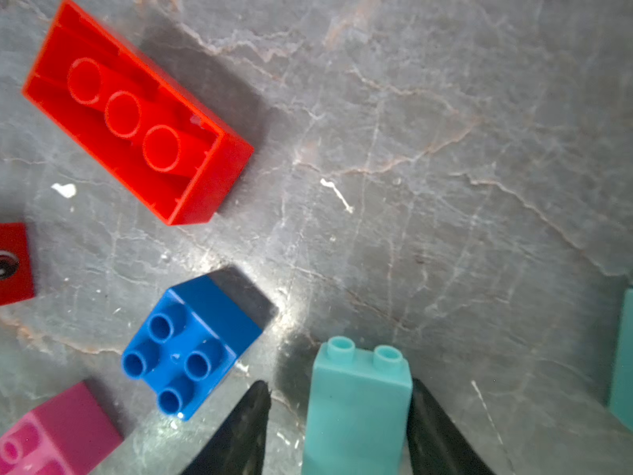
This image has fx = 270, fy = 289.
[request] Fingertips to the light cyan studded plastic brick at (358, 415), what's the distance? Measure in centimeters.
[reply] 1.4
